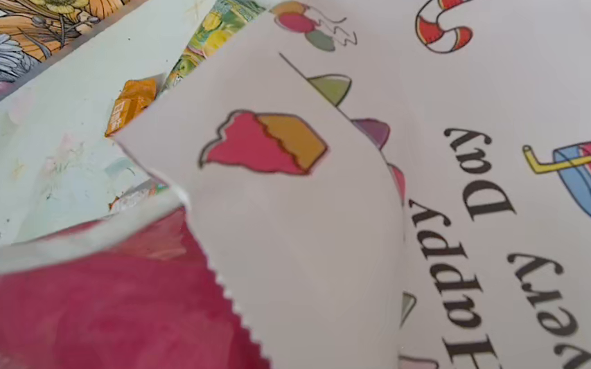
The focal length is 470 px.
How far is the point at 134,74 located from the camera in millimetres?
579

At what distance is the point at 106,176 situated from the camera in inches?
22.26

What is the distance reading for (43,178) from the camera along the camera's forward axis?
2.116 feet

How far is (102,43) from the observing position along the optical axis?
25.08 inches

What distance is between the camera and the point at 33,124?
2.271ft

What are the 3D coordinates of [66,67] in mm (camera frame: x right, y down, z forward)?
(-290, -149, 676)

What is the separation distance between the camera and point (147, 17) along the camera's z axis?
592mm

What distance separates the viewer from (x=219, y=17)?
0.468 metres

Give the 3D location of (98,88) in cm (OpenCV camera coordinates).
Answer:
(-22.9, -11.3, 61.8)

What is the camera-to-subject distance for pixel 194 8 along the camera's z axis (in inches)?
21.23

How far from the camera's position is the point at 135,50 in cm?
58.9
